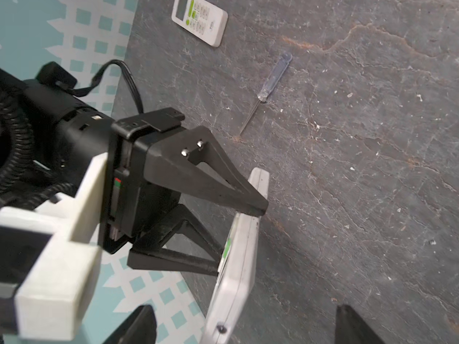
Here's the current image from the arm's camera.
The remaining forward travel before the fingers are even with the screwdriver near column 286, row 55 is 33.3 centimeters.
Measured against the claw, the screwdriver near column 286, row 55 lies right.
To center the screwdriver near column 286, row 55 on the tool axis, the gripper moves 6.8 centimeters to the right and 7.8 centimeters up.
